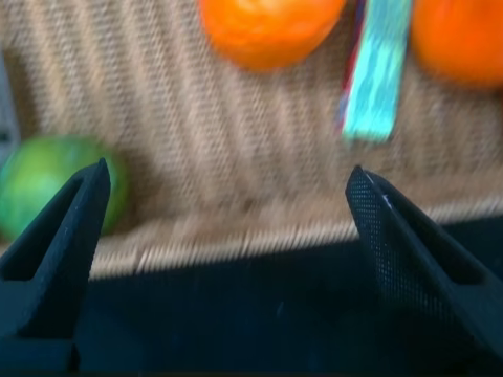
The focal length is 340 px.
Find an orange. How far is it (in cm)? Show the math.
Location: (266, 32)
Opposite edges: (209, 35), (326, 35)
Apparent size = 326 − 209 = 117 px
Physical size ≈ 5.7 cm
Depth = focal length × physical size ÷ apparent size = 340 × 5.7 ÷ 117 = 16.6 cm
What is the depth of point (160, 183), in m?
0.229
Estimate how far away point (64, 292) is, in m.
0.090
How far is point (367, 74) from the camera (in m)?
0.195
